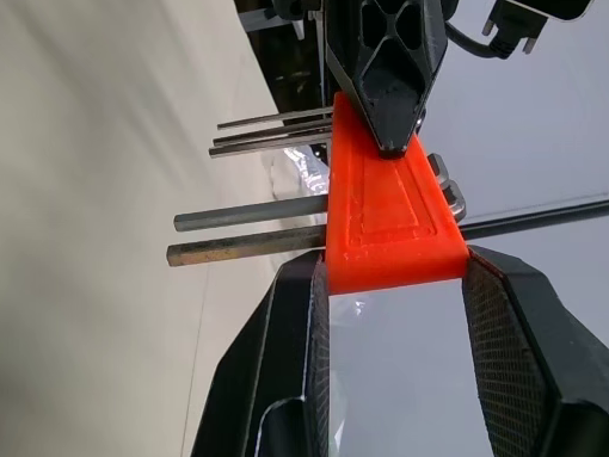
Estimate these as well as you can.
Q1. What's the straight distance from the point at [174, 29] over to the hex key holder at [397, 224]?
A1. approx 34.8 centimetres

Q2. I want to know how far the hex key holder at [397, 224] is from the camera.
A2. Somewhere near 9.6 centimetres.

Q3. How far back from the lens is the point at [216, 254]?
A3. The camera is 10.9 centimetres from the point at [216, 254].

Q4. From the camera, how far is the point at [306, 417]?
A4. That's 6.0 centimetres.

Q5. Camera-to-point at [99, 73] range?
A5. Maybe 25.9 centimetres.

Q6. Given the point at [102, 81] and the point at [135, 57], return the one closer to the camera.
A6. The point at [102, 81] is the nearer one.

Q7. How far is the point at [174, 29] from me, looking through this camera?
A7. About 38.2 centimetres.

